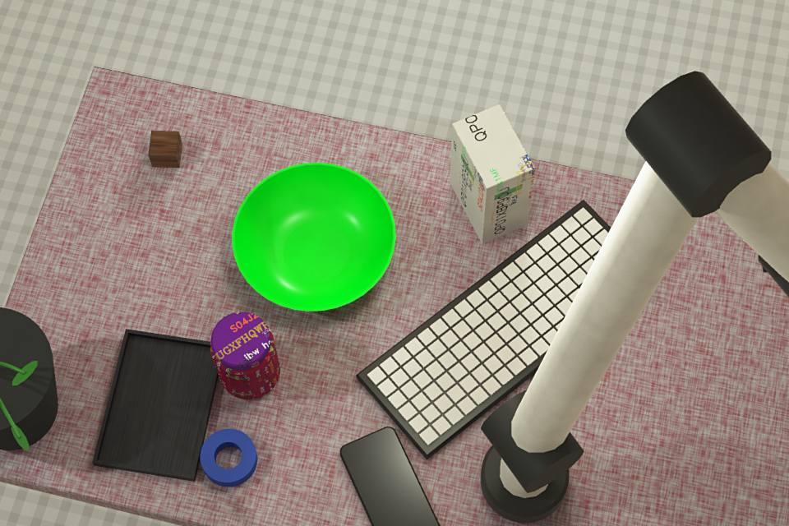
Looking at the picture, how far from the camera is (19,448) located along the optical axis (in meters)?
1.852

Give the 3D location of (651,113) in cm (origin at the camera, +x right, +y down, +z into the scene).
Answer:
(19.2, -11.1, 119.7)

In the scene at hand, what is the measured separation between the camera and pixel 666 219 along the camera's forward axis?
1.257 meters

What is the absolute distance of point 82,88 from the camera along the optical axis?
2.759 metres

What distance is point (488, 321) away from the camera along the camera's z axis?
189.6 cm

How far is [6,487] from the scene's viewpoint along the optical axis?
2475 mm

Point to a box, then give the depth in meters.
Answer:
[491,173], 1.823 meters

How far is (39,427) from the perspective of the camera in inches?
71.52

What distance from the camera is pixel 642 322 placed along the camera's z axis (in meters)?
1.910

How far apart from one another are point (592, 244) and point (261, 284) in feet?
1.314

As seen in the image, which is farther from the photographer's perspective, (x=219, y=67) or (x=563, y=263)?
(x=219, y=67)

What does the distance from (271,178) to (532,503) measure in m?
0.502

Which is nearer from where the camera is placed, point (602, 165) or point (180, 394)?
point (180, 394)

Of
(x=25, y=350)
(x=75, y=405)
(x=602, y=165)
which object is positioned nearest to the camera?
(x=25, y=350)

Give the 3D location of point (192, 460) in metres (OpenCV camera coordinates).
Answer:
(-0.233, 0.228, 1.847)

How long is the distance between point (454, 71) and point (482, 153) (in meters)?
0.950

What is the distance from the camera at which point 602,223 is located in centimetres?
194.9

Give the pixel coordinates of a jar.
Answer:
(245, 355)

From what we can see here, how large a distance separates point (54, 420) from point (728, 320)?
0.805 m
